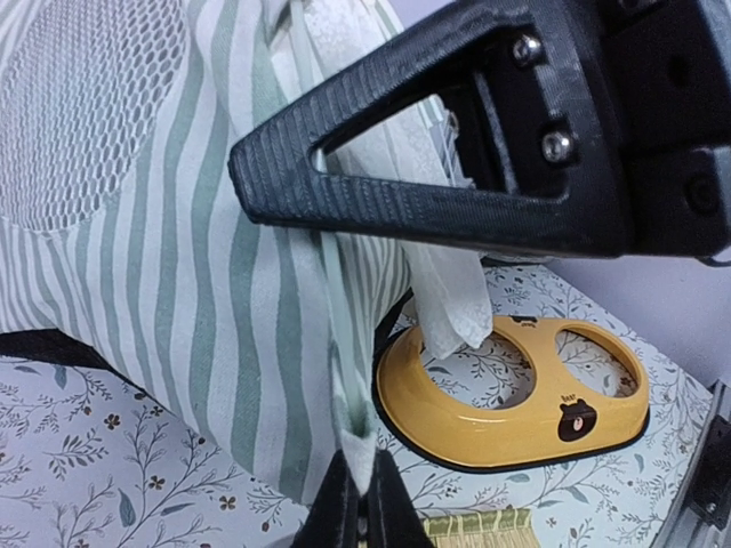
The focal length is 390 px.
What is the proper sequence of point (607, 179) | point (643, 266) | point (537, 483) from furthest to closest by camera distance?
point (643, 266)
point (537, 483)
point (607, 179)

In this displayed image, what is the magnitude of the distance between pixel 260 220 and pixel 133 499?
0.302 m

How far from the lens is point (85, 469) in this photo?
24.2 centimetres

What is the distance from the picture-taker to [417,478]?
304 millimetres

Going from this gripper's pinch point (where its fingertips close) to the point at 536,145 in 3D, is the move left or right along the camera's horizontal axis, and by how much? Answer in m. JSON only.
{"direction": "right", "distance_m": 0.035}

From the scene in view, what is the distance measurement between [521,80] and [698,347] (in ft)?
2.268

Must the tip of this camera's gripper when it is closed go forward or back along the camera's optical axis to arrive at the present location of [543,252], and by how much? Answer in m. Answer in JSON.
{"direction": "back", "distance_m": 0.024}

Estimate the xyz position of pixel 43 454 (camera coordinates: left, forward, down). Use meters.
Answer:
(0.282, 0.237, 0.165)

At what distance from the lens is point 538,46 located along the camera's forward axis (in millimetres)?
63

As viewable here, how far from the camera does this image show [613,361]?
1.542 ft

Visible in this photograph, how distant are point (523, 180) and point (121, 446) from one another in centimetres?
35.9

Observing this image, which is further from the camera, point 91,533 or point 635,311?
point 635,311

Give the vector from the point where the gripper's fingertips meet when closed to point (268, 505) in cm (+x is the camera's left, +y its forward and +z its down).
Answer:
(7.4, 17.0, 13.5)

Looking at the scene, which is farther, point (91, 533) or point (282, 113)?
point (91, 533)

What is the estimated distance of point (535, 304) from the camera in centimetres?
56.9

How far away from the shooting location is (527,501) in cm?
28.8

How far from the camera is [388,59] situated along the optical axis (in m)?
0.066

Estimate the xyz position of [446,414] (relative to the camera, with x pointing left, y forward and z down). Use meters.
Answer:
(-0.075, 0.327, 0.131)

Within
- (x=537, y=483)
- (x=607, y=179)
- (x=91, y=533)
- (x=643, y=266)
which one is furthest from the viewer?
(x=643, y=266)

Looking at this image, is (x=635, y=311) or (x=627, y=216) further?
(x=635, y=311)

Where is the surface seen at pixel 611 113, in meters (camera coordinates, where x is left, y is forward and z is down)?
(-0.049, 0.061, -0.030)

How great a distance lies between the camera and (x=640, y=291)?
554mm

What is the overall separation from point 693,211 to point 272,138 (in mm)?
80

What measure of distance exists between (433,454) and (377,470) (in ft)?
0.935

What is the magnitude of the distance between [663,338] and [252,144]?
2.348 ft

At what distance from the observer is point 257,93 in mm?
90

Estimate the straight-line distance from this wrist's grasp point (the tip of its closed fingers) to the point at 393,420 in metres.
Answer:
0.279
